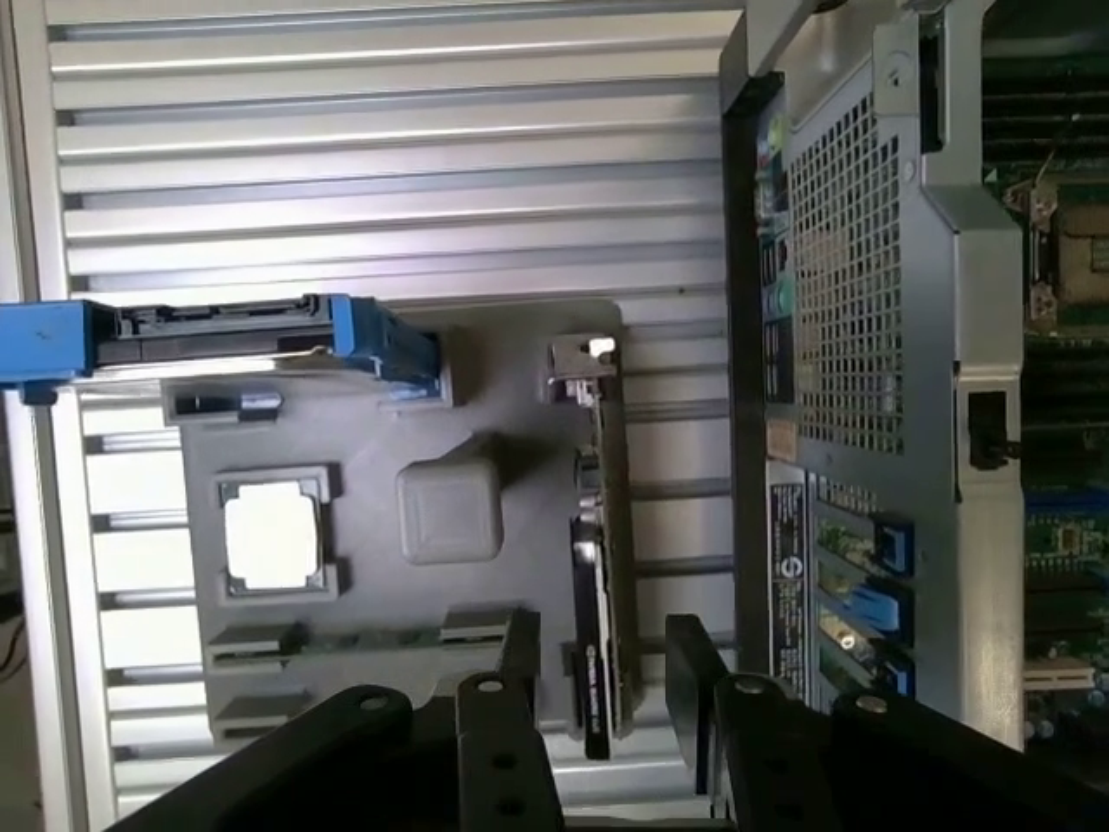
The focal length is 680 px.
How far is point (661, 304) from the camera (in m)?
0.338
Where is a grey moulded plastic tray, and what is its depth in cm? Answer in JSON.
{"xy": [373, 590], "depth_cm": 33.3}
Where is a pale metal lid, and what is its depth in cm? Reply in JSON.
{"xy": [276, 533], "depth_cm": 31.6}
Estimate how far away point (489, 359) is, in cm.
33.3
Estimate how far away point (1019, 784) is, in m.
0.079
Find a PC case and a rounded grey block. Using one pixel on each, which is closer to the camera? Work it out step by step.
PC case: at (867, 347), depth ≈ 21.7 cm
Rounded grey block: at (453, 510), depth ≈ 19.4 cm
Depths: 19.4 < 21.7
Closer: rounded grey block
